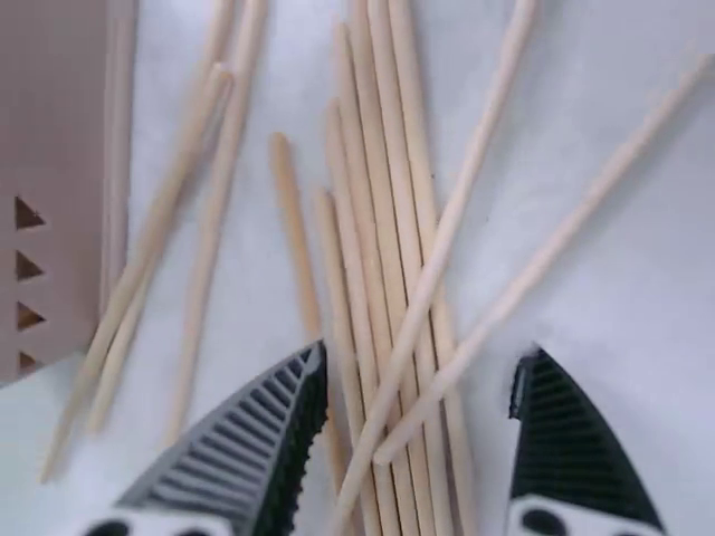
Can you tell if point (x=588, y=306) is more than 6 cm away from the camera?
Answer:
Yes.
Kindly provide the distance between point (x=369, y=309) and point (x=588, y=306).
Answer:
6.2 cm.
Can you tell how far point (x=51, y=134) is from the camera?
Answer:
15.0 cm.
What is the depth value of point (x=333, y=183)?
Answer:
15.0 cm.
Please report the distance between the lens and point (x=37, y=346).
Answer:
16.5 cm.
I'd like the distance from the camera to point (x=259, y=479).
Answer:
8.7 cm.
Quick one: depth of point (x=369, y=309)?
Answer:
15.6 cm.
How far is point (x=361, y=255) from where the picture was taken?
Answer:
15.2 cm.
